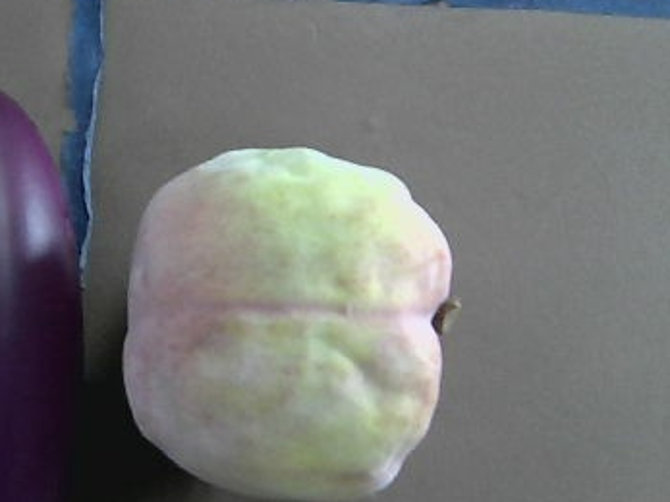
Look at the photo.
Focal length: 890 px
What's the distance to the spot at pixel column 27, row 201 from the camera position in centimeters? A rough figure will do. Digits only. 20
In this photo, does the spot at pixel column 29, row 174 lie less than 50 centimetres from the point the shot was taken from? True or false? True.
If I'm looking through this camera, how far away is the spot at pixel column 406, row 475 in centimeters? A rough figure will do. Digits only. 24
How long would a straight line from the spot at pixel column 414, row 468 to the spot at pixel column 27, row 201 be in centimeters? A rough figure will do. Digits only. 12
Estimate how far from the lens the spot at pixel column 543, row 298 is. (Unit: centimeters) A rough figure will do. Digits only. 25
